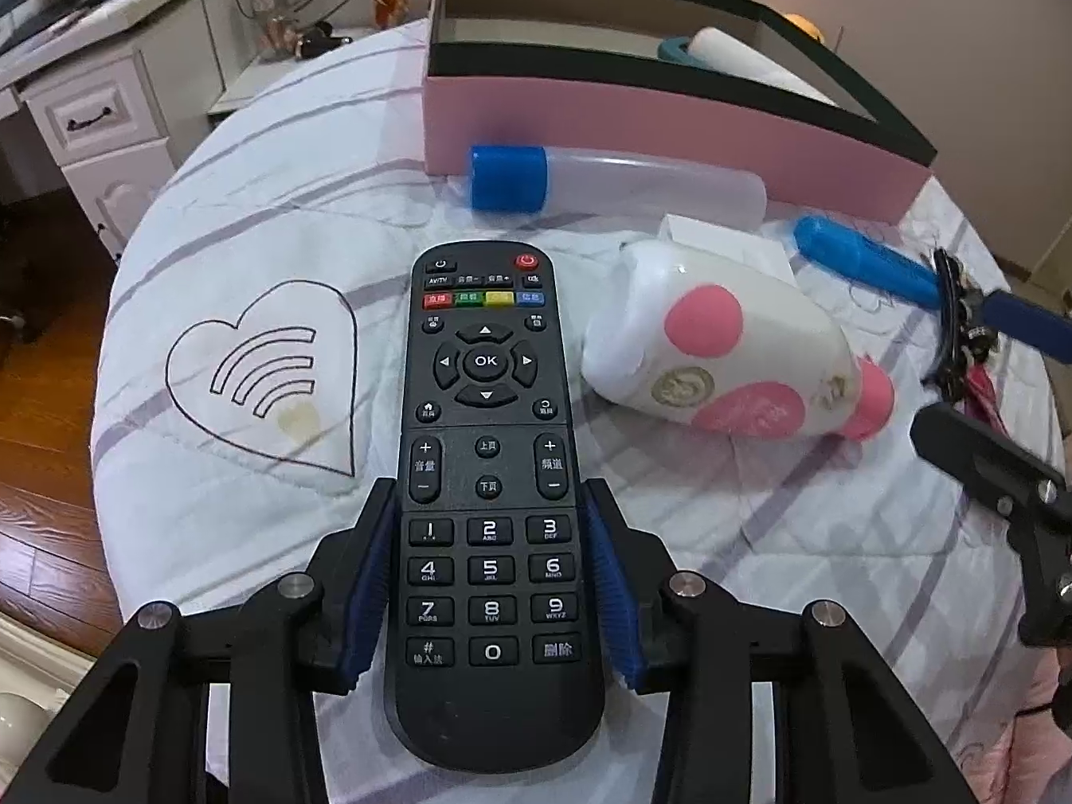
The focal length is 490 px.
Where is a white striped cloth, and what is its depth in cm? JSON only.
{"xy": [309, 185], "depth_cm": 18.1}
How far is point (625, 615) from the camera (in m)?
0.072
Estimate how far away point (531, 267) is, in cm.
14.1
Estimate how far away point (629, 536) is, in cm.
9.0
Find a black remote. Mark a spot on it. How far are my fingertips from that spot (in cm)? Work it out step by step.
Where the fingertips would meet: pixel (483, 493), depth ≈ 13.1 cm
Black remote: pixel (495, 677), depth ≈ 8.3 cm
Ahead = object depth - fingertip depth = 8.3 - 13.1 = -4.8 cm
Right of the fingertips ≈ 0.2 cm
Down from the fingertips ≈ 2.7 cm
Distance = √(ahead² + right² + down²) = √((-4.8)² + 0.2² + 2.7²) = 5.5 cm
